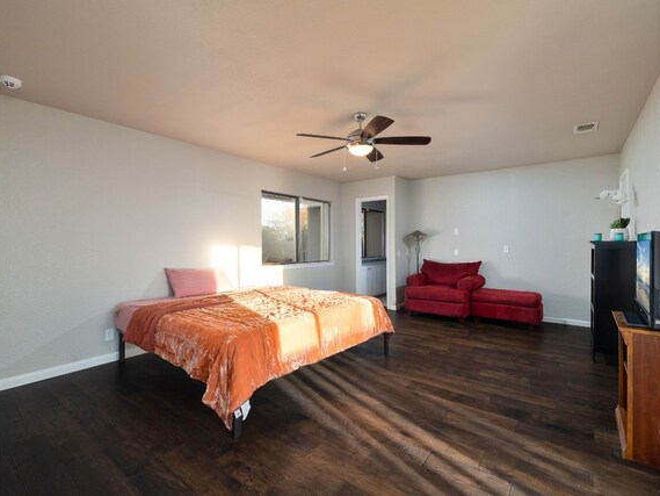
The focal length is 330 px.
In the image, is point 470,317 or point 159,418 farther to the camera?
point 470,317

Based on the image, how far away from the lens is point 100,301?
340 cm

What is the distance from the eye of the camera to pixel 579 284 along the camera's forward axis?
486 cm

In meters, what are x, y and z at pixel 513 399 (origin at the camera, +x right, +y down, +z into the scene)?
(1.46, 1.20, 2.61)

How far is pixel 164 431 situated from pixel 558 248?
218 inches

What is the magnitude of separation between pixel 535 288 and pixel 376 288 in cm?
307

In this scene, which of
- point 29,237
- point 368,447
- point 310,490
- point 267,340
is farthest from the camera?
point 29,237

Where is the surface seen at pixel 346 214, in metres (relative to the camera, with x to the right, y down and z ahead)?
(0.33, -0.68, 6.63)

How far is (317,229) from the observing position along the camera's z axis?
6.43 metres

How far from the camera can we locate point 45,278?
3.06 m

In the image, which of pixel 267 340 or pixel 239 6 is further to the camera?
pixel 267 340

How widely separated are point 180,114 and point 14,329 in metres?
2.44

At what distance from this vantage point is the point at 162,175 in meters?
3.94

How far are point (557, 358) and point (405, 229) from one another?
3314 mm

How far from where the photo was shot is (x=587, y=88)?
2707 mm

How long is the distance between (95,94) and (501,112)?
369 centimetres

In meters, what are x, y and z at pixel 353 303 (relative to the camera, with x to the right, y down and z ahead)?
(0.24, 0.57, 3.39)

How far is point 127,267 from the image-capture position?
11.8 feet

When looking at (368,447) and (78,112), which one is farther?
(78,112)

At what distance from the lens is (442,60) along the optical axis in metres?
2.31

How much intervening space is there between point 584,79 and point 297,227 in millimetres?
4252

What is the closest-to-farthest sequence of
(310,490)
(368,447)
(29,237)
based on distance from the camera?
1. (310,490)
2. (368,447)
3. (29,237)

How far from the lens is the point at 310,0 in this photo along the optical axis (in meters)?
1.75
